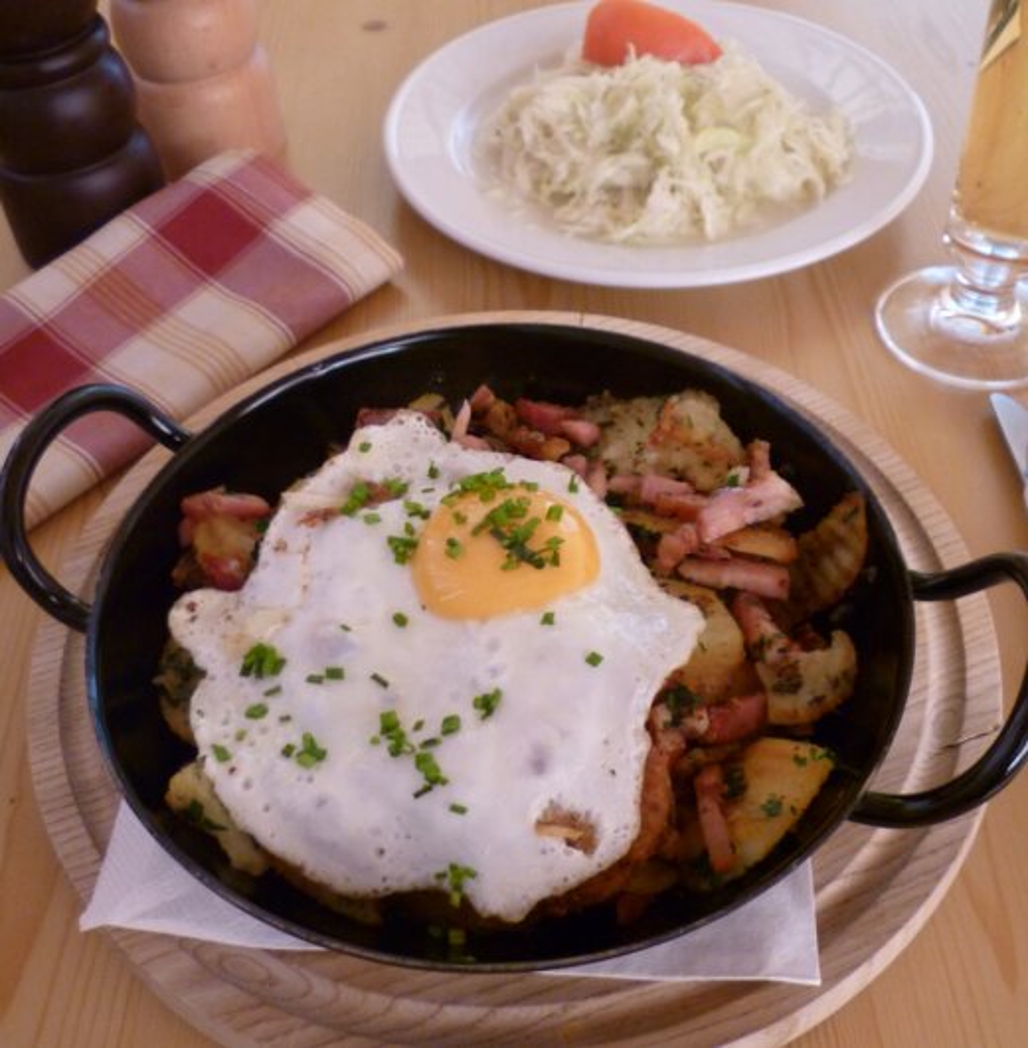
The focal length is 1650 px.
Operator: Work out how long the bacon piece at column 738, row 576 is.
A. 4 cm
B. 3 cm
Robot: B
Operator: Work out how long the shredded cabbage at column 663, row 147 is.
A. 3 cm
B. 13 cm
C. 8 cm
D. 5 cm
Robot: B
Operator: Work out how long the white paper napkin at column 685, row 958 is.
A. 9 cm
B. 16 cm
C. 5 cm
D. 30 cm
Robot: B
Operator: Work out how long the diced potato at column 667, row 437 is.
A. 4 cm
B. 9 cm
Robot: A
